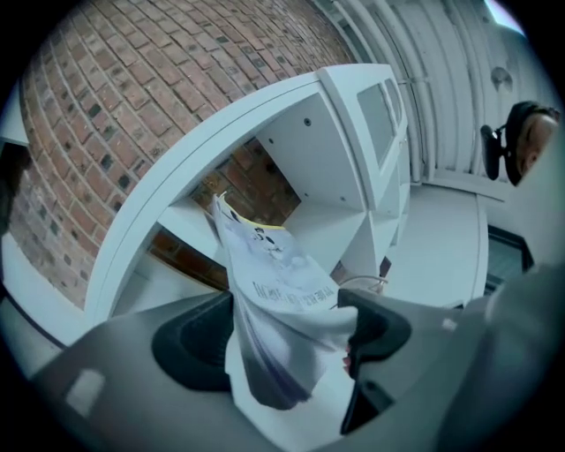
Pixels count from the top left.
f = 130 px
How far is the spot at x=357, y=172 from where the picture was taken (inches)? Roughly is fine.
9 in
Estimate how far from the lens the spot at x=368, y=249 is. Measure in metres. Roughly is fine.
0.44 m
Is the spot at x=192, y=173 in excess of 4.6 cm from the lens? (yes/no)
Yes
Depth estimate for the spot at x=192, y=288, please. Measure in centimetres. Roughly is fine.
31 cm
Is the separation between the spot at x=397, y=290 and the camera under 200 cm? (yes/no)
Yes
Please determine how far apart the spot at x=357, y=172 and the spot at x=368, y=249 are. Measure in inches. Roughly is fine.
13 in
